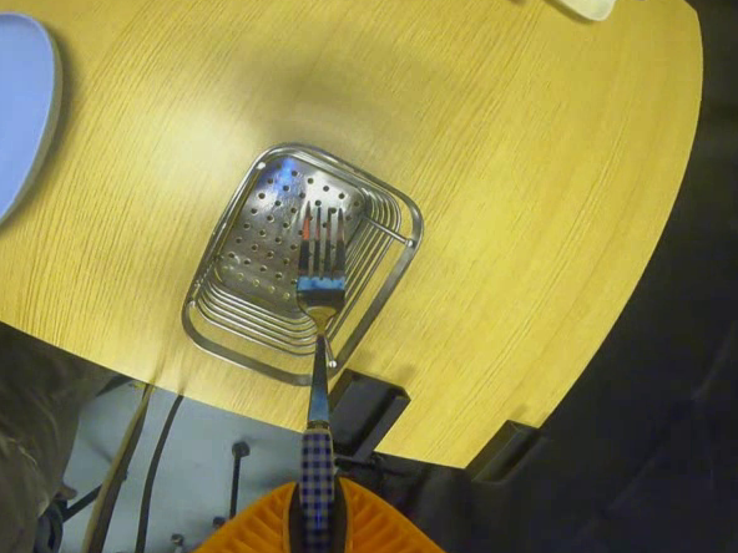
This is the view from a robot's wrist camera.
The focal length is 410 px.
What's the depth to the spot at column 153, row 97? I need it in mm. Depth: 212 mm.
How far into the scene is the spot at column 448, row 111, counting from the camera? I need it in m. The depth is 0.259 m.
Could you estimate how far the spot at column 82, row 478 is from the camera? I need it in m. 0.854 m or so.
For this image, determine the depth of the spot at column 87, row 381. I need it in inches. 18.9 in.
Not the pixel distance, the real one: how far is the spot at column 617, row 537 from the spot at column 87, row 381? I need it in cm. I get 88.6 cm.
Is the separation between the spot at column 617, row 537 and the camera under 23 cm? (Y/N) N.
